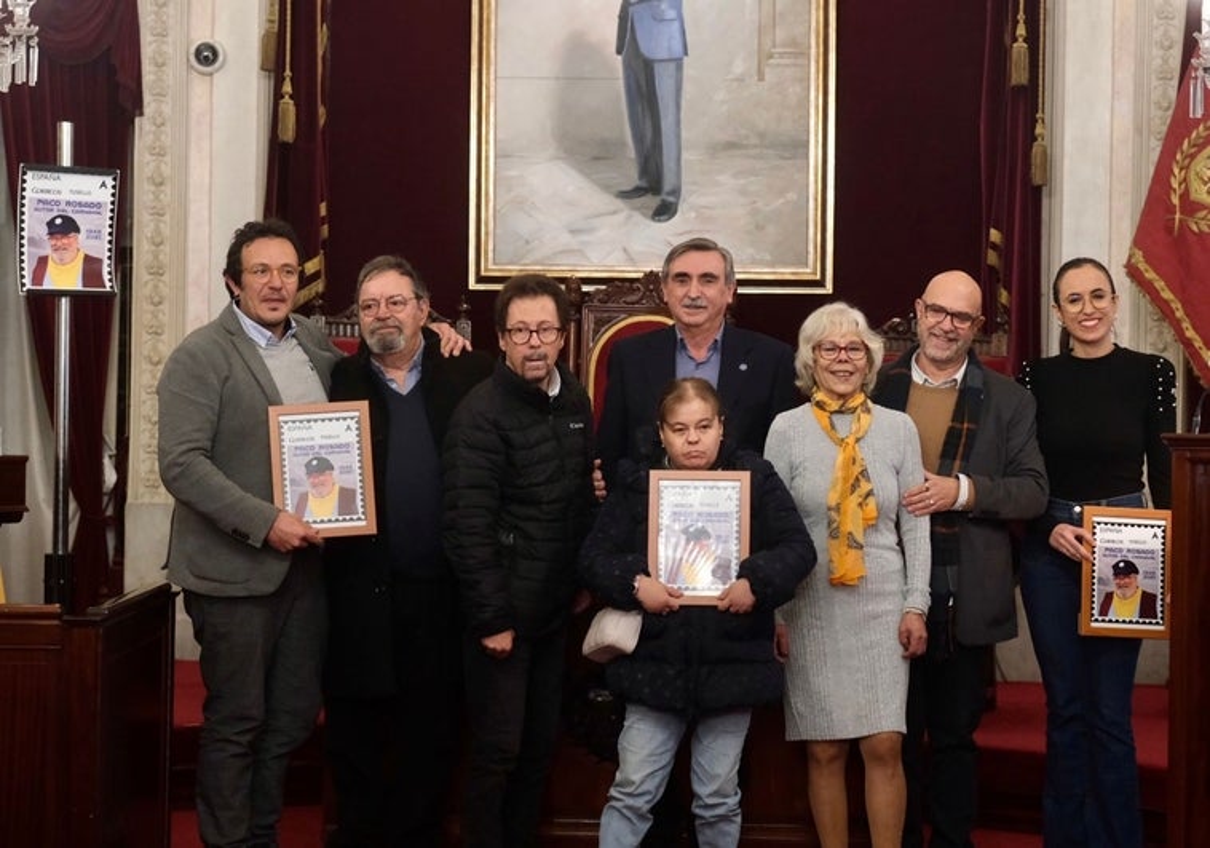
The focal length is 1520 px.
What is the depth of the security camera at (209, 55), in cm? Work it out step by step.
Endpoints: (189, 58), (225, 58)
Real size ≈ 15.2 cm
Size in pixels = 225 - 189 = 36 px
Distance from the camera = focal length · real size / size in pixels = 1520 · 15.2 / 36 = 641.8 cm
